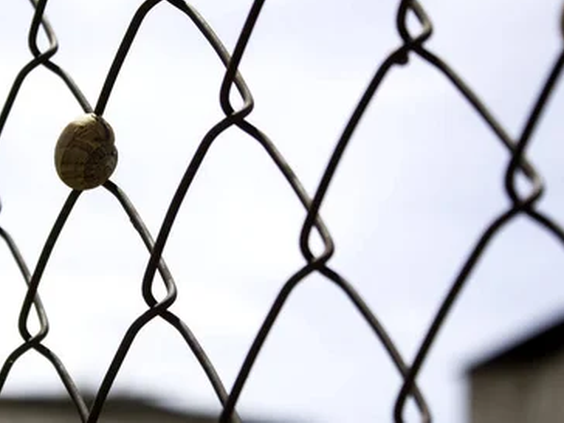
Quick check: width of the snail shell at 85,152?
1.3 cm
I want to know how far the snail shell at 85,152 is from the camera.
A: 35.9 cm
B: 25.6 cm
A
